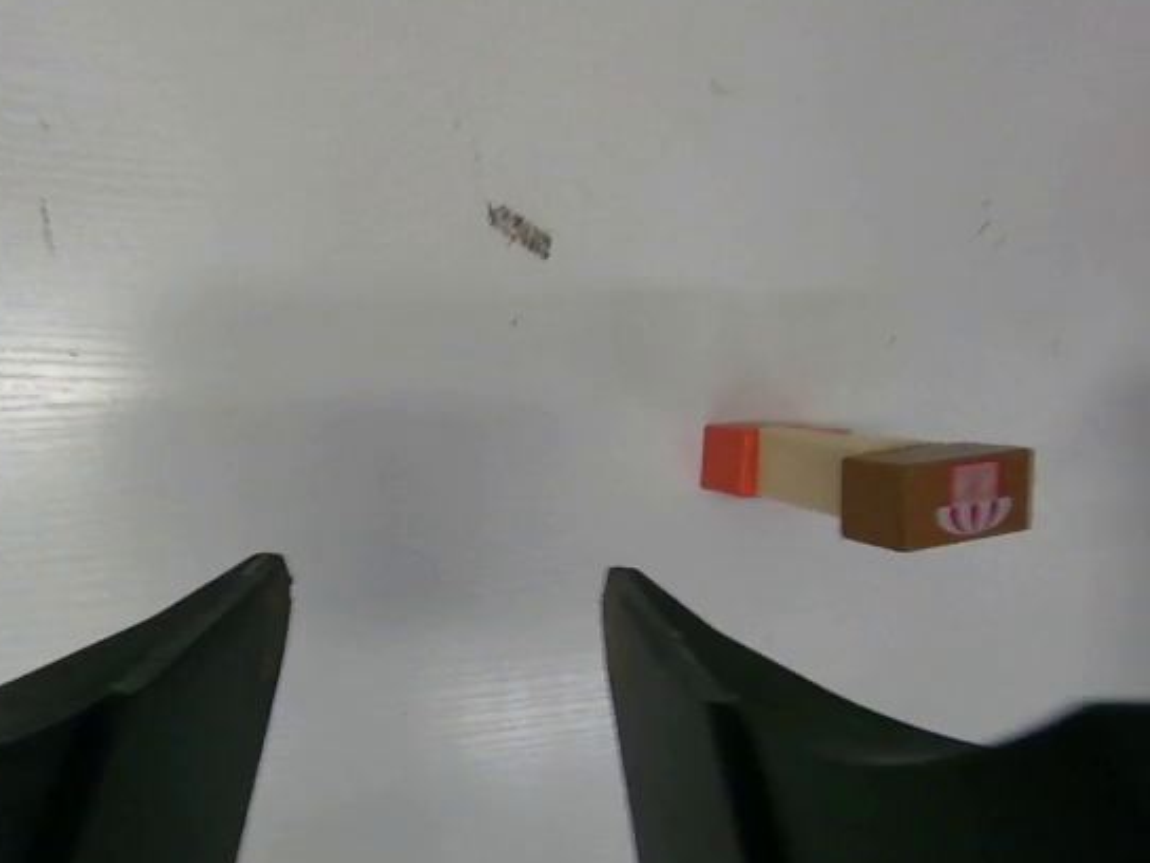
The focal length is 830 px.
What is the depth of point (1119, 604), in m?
0.498
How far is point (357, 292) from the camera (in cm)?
31.8
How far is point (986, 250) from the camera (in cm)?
42.6
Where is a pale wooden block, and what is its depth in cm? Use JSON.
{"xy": [800, 458], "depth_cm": 33.1}
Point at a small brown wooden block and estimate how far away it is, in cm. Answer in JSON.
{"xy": [927, 494], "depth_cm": 27.2}
